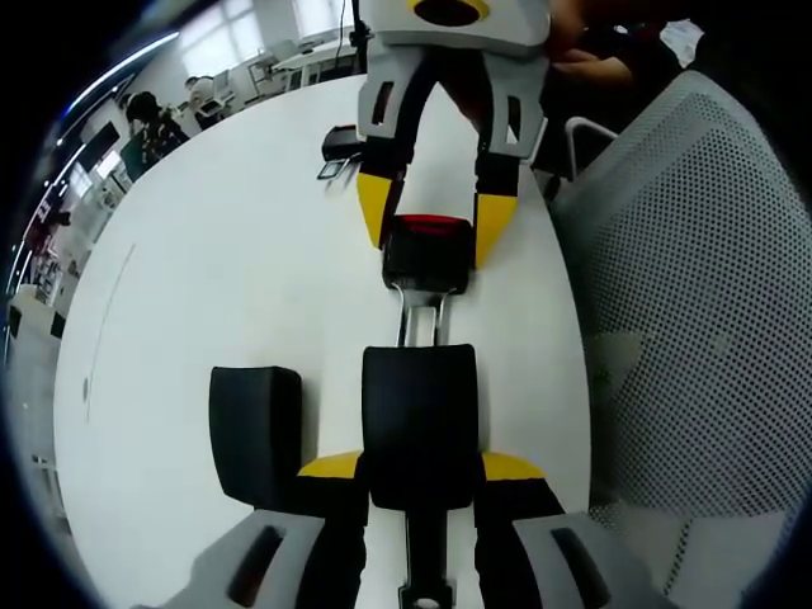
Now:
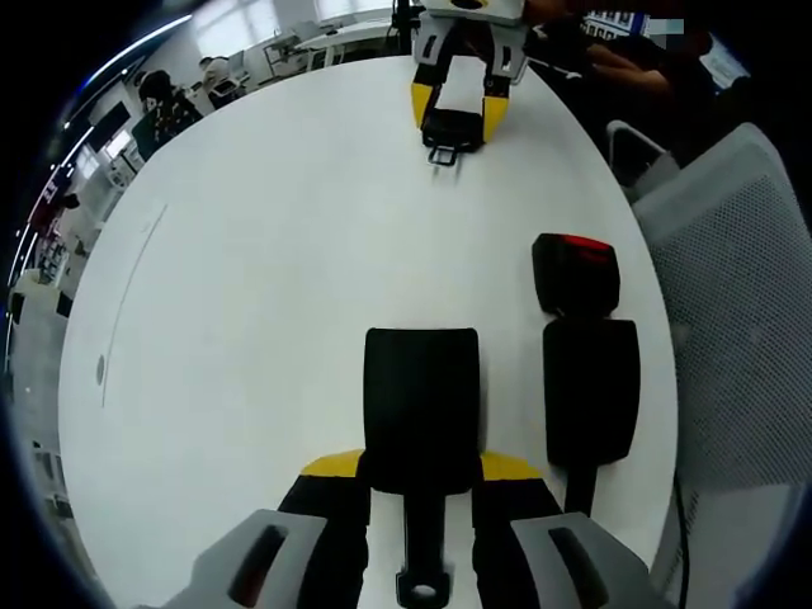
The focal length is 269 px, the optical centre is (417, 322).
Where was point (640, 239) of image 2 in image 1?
[553, 244]
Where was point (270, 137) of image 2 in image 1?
[212, 177]
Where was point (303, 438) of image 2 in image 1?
[201, 446]
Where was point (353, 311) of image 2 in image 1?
[233, 344]
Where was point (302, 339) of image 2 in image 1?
[202, 366]
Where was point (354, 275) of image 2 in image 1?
[237, 313]
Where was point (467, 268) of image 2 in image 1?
[321, 301]
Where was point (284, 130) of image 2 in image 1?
[223, 169]
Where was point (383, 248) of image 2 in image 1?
[261, 286]
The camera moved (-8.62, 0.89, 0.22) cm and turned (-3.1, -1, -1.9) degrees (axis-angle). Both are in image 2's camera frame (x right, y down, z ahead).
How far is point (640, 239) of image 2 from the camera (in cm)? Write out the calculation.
In image 1: (553, 244)
Lens distortion: too large to triangulate
Estimated depth ≈ 16.1 cm
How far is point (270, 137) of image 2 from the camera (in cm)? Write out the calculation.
In image 1: (212, 177)
Lens distortion: too large to triangulate
Estimated depth ≈ 23.5 cm
